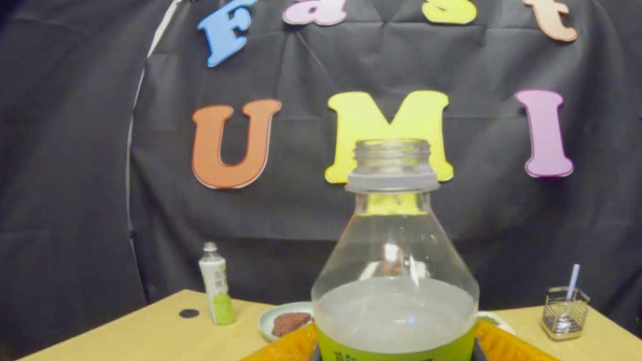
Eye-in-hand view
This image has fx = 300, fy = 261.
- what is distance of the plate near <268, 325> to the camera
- 22.7 inches
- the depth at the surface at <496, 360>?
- 3.0 inches
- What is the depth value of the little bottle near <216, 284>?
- 24.0 inches
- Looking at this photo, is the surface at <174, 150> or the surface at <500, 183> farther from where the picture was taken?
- the surface at <174, 150>
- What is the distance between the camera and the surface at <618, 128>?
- 22.4 inches
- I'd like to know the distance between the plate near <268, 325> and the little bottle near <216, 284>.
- 5.9 inches
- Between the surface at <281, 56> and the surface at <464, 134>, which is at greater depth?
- the surface at <281, 56>
